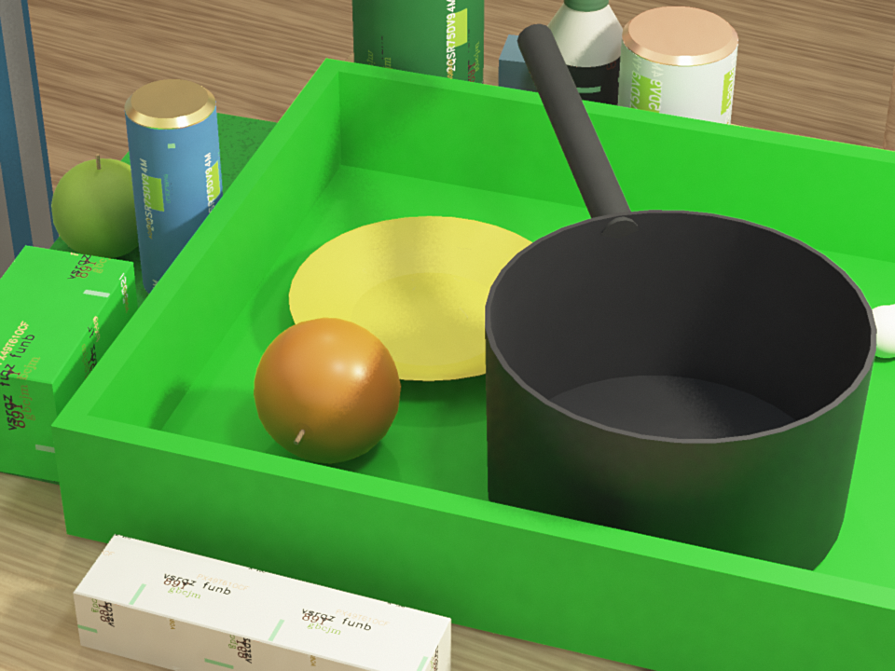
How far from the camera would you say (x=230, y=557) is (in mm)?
1092

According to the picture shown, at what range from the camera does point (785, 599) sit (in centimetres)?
98.8

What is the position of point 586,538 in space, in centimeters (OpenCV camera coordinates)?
(6.7, 9.8, 100.9)

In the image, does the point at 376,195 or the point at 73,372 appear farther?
the point at 376,195

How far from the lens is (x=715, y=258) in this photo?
3.813ft

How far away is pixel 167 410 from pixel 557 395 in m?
0.222

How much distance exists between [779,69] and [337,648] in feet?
7.483

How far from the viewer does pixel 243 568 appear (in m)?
1.049

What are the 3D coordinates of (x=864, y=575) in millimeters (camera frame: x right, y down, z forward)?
(217, 125, 1093)

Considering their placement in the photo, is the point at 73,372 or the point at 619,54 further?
the point at 619,54

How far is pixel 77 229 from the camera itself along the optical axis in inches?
50.92

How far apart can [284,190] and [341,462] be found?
22.2cm

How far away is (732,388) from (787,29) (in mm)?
2135

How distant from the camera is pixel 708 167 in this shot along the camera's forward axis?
52.02 inches

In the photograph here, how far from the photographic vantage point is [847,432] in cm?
104.4

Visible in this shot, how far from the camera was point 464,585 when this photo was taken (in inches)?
41.35

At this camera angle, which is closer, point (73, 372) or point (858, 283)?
point (73, 372)
